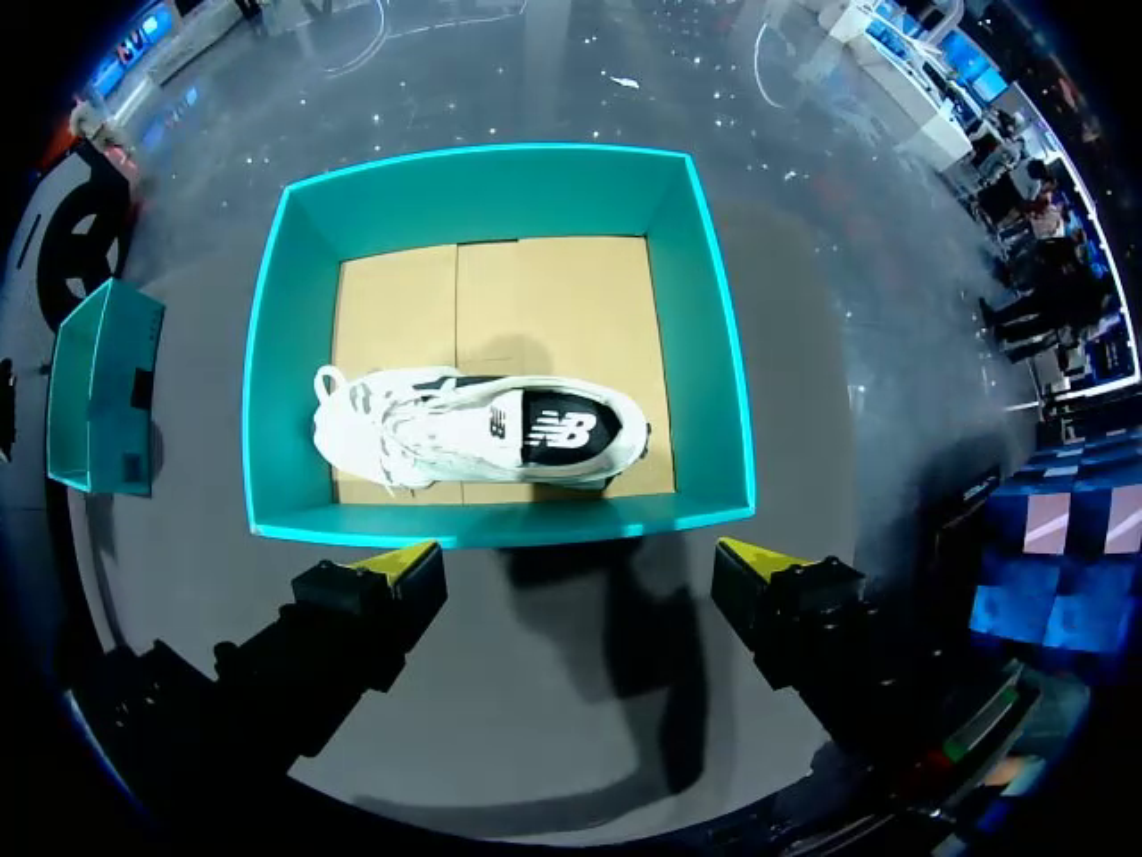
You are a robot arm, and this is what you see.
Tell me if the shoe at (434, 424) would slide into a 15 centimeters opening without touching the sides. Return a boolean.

true

